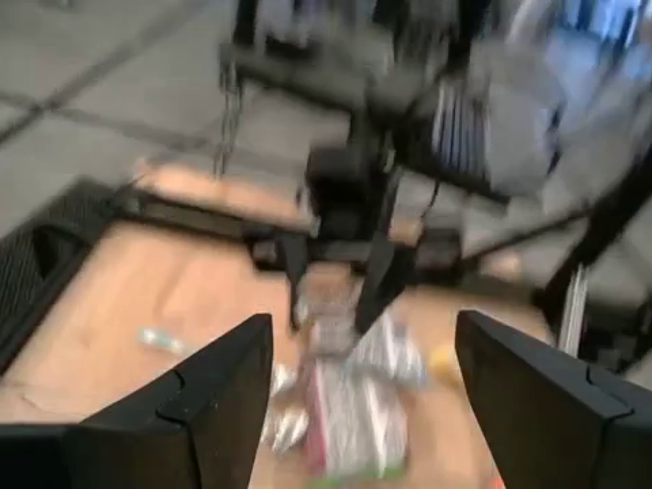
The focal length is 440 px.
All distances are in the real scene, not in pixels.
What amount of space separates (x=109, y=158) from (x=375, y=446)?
2.136 meters

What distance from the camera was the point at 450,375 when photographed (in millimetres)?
590

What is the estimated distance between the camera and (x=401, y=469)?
0.472m

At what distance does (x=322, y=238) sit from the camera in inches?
14.34

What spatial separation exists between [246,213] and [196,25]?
12.453ft

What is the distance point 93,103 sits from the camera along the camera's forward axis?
8.192 ft

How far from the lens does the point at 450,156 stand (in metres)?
0.915

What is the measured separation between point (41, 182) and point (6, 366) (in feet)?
5.776

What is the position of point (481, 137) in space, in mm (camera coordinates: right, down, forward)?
(372, -255, 1057)

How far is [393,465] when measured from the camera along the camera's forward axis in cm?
45.9

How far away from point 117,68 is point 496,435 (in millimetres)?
3386

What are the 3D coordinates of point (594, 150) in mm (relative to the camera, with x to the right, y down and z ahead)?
(2403, -844, 3946)

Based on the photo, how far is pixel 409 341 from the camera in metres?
0.568

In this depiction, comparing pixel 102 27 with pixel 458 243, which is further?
pixel 102 27

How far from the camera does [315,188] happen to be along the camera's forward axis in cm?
35.3

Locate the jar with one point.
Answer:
(325, 291)

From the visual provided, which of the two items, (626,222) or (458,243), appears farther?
(626,222)

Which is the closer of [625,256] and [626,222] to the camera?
[626,222]
